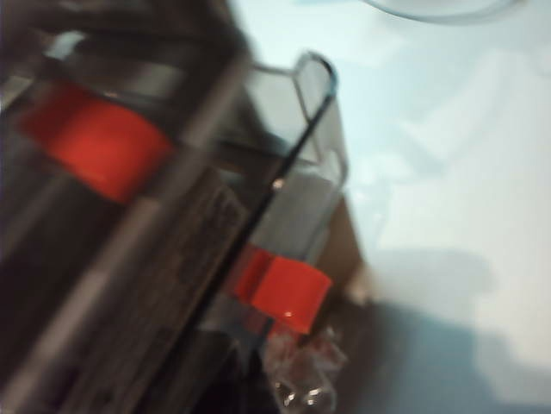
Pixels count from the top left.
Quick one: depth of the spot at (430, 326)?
About 9.8 inches.
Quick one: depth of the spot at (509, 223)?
About 10.7 inches.
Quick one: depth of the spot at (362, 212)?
About 12.2 inches.
